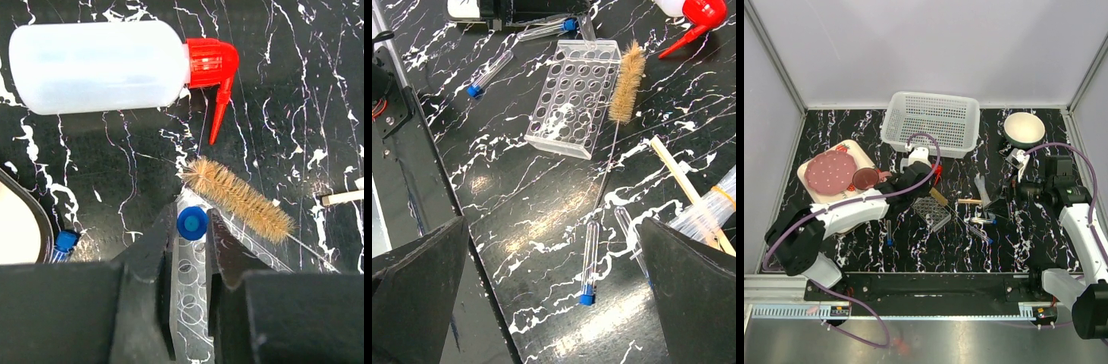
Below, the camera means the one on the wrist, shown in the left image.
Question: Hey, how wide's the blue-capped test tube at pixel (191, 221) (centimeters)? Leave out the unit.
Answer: 1.2

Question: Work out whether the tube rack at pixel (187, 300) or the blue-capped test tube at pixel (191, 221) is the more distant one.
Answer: tube rack

